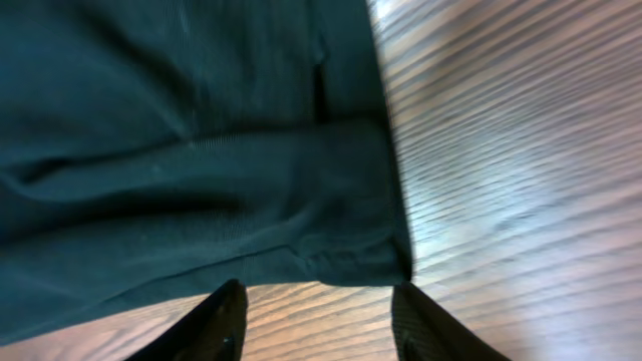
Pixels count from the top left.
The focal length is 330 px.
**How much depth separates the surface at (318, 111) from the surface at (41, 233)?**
The surface at (41, 233) is 2.8 inches farther back.

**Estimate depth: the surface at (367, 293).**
Maybe 7.1 inches.

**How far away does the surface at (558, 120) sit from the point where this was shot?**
Close to 4.5 inches.

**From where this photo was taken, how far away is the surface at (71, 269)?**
Estimated at 8.0 inches.

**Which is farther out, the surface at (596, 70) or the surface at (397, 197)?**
The surface at (397, 197) is further.

